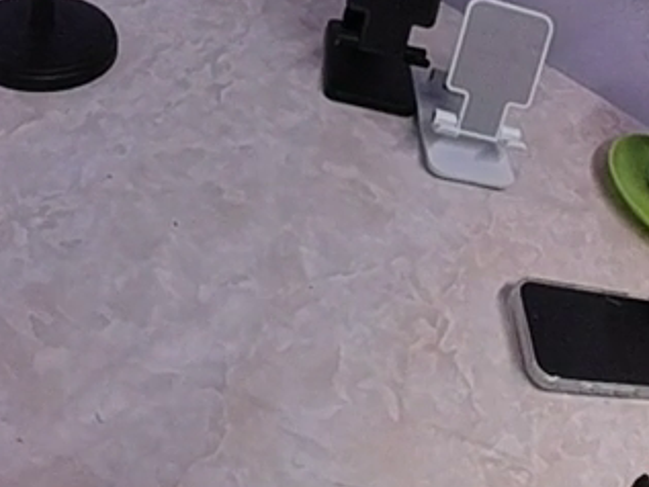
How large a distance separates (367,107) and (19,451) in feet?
1.151

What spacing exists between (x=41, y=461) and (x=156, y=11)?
0.389 meters

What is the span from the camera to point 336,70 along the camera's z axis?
539mm

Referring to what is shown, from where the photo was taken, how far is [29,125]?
0.422 meters

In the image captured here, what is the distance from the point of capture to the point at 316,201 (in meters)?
0.442

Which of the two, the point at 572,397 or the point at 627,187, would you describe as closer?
the point at 572,397

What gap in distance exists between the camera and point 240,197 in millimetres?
428

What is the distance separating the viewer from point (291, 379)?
0.348 meters

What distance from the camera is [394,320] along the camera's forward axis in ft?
1.283

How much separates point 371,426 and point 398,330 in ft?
0.214

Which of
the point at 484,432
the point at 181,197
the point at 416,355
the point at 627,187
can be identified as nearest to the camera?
the point at 484,432

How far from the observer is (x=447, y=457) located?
338mm

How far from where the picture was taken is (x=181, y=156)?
43.9cm

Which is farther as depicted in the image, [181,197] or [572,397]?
[181,197]

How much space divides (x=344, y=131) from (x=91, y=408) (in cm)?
27.3

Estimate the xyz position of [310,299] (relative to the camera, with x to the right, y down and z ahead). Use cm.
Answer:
(-0.8, 3.0, 38.6)

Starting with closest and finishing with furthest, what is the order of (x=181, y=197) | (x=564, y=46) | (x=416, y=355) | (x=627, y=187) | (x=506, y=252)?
(x=416, y=355) < (x=181, y=197) < (x=506, y=252) < (x=627, y=187) < (x=564, y=46)

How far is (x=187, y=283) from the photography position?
0.372 metres

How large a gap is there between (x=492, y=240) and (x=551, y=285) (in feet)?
0.172

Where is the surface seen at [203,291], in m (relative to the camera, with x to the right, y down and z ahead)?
(-0.062, 0.025, 0.372)

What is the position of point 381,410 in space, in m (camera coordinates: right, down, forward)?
(0.028, 0.082, 0.349)

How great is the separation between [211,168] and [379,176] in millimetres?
111

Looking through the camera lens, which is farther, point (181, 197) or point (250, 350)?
point (181, 197)
